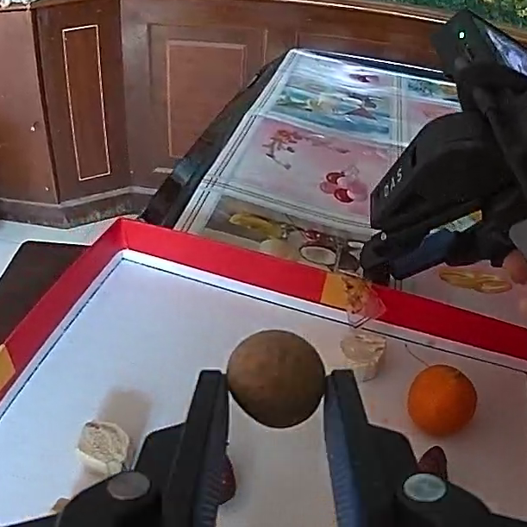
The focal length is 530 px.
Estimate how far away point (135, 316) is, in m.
0.276
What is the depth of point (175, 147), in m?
1.554
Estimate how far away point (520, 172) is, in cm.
17.0
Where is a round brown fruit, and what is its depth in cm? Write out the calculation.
Pixel: (275, 373)
Edges: (241, 342), (312, 412)
Size in pixels = √((312 − 241)² + (412 − 342)²) = 100 px
True size ≈ 2.2 cm
Distance from the camera = focal length × true size / size in pixels = 530 × 2.2 / 100 = 11.7 cm
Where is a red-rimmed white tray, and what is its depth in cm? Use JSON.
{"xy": [155, 307], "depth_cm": 28.4}
